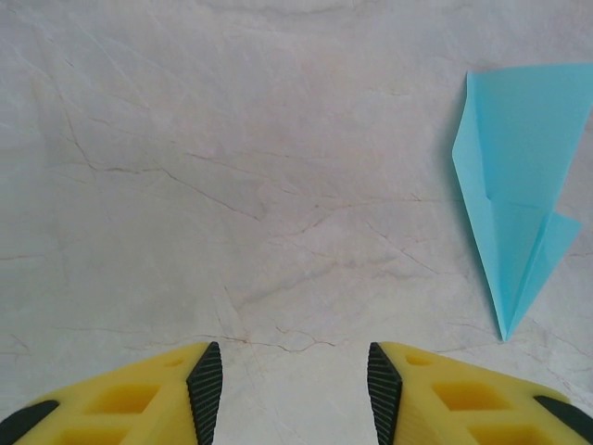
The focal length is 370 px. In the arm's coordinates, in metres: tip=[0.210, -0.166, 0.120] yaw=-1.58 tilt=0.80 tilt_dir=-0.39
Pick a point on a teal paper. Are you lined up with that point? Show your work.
Teal paper: at (525, 115)
Spot straight below the gripper: (221, 343)
Offset right in the picture: about 0.204 m
Offset up in the picture: about 0.153 m
Picture right, in the arm's axes = (cos(yaw), sin(yaw)) = (cos(-1.58), sin(-1.58)) = (-0.009, -1.000)
Picture up, in the arm's axes = (-sin(yaw), cos(yaw)) = (1.000, -0.009)
Move = offset right * picture right + offset up * picture up = 0.204 * (-0.009, -1.000) + 0.153 * (1.000, -0.009) = (0.151, -0.205) m
New position = tip + move = (0.210, -0.166) + (0.151, -0.205) = (0.361, -0.371) m
Distance to move = sqrt(0.151^2 + (-0.205)^2) = 0.255 m
Lined up (within 0.02 m)? 0.255 >= 0.02, so no
